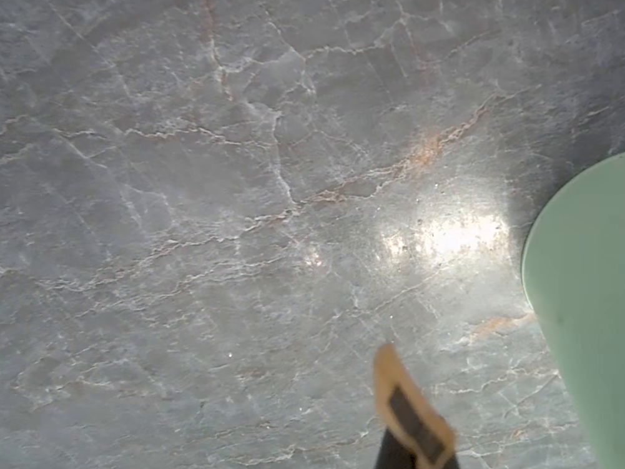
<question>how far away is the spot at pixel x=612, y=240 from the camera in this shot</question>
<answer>13 centimetres.</answer>
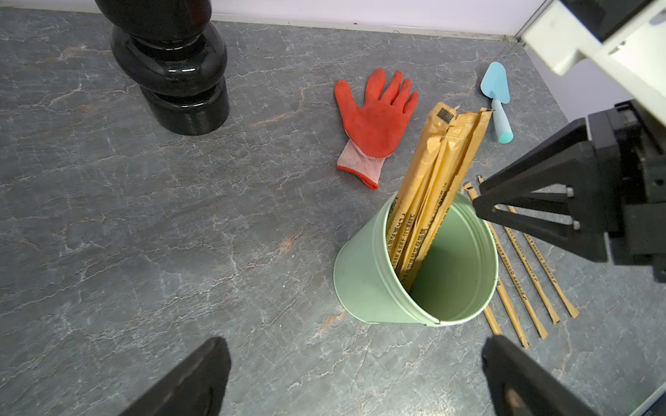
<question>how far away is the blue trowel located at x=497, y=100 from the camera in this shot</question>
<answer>52 centimetres.</answer>
